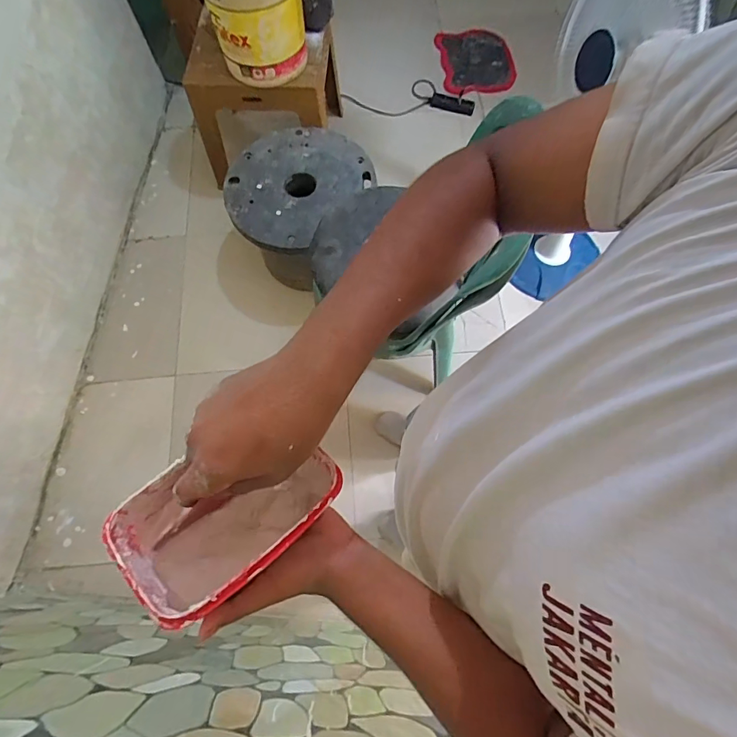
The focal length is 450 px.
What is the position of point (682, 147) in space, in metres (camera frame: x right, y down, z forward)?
(0.158, -0.111, 0.224)

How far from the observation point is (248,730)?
604mm

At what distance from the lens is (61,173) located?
1426mm

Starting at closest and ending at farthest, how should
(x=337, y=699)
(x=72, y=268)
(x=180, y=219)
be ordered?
1. (x=337, y=699)
2. (x=72, y=268)
3. (x=180, y=219)

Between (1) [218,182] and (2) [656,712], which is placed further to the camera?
(1) [218,182]

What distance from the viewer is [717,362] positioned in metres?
0.186

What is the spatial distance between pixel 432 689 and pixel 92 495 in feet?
4.897

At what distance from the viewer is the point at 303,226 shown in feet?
4.553

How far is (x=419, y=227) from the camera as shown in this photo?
323mm

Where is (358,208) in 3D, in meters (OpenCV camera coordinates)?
(-0.024, -0.401, 1.118)

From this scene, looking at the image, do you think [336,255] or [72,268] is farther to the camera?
[72,268]

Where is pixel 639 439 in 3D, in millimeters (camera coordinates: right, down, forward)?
(127, 33, 208)

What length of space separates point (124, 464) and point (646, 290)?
1.666 m

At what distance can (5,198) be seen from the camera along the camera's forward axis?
1224 mm

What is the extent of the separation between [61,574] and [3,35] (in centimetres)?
150.2

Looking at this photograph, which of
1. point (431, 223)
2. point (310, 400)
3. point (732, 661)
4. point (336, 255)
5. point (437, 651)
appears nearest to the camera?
point (732, 661)

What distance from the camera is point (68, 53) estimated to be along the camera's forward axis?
1.330m

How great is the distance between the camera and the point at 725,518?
0.573 feet

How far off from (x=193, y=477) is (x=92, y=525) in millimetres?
1464

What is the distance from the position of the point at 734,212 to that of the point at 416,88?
2333mm

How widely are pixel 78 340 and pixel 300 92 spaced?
1150mm

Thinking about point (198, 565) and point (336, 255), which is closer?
point (198, 565)

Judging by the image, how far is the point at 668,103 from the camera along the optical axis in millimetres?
230
